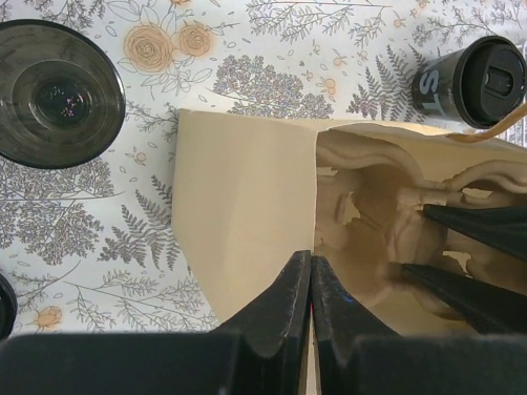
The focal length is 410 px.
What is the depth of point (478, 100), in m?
0.392
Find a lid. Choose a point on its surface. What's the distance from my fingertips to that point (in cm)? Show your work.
Where the fingertips would meet: at (310, 262), depth ≈ 14.9 cm
Lid: at (493, 82), depth ≈ 39.6 cm
Forward = object depth - fingertip depth = 39.6 - 14.9 = 24.7 cm
Right of the fingertips ≈ 17.6 cm
Down from the fingertips ≈ -14.4 cm
Straight-line distance = √(forward² + right² + down²) = √(24.7² + 17.6² + (-14.4)²) = 33.6 cm
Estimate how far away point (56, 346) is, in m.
0.032
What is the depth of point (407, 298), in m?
0.240
